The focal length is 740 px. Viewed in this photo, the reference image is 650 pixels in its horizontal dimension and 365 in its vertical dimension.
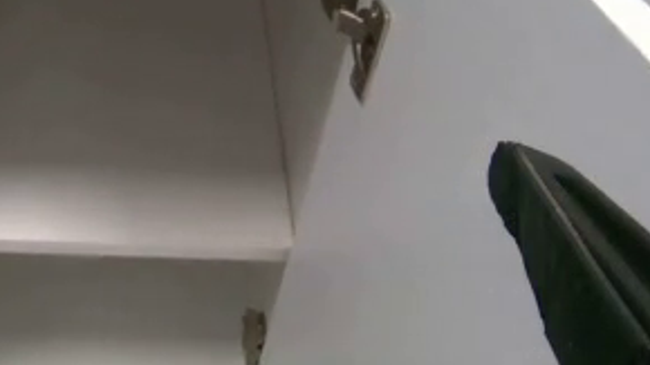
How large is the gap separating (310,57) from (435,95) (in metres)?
0.209

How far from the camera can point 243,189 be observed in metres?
0.624

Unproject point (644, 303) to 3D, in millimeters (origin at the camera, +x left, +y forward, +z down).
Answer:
(-37, 96, 14)

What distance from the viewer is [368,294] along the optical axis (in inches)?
17.55

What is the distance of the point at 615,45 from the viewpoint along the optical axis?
0.248 meters

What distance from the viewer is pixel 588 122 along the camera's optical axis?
0.854 ft

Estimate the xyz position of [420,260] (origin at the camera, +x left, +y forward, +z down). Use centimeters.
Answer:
(-4.5, 37.8, 3.9)

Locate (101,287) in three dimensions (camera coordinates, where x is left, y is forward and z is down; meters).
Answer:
(0.262, 0.833, 0.126)

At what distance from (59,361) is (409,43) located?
0.582 metres

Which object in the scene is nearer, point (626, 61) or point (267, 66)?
point (626, 61)

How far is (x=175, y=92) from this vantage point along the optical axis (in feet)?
2.236

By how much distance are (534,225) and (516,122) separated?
0.596ft

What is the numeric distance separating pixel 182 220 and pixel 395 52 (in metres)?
0.273

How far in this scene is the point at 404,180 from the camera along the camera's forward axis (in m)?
0.387

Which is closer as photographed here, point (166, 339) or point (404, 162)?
point (404, 162)

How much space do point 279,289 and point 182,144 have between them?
0.172m

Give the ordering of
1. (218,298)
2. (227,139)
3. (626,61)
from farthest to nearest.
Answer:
(218,298), (227,139), (626,61)

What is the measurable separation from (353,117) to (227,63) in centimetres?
30.6

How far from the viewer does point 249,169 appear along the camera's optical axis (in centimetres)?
64.0

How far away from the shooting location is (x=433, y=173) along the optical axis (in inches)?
14.12

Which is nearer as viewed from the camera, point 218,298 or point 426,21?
point 426,21

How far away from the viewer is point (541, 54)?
0.279 meters

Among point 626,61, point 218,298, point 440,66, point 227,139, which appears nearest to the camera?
point 626,61
